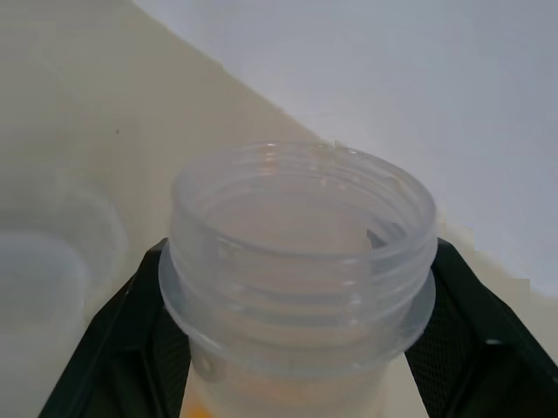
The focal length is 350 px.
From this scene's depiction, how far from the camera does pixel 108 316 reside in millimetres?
62

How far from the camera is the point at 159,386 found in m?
0.06

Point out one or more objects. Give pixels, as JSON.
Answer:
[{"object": "clear flask", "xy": [301, 253]}]

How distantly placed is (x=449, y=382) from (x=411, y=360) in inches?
0.40

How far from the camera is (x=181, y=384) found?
70 millimetres

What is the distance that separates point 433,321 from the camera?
6.9 cm

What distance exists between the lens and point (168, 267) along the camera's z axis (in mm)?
69

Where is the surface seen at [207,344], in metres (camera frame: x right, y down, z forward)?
(-0.013, 0.026, 0.065)

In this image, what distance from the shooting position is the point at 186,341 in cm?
6.9

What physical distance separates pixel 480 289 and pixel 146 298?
64 mm

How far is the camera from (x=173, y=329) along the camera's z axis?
0.07 meters

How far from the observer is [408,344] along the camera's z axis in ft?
0.23

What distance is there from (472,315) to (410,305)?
0.01 meters

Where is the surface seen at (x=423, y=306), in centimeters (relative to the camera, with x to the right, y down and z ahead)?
(3.1, 2.0, 7.0)
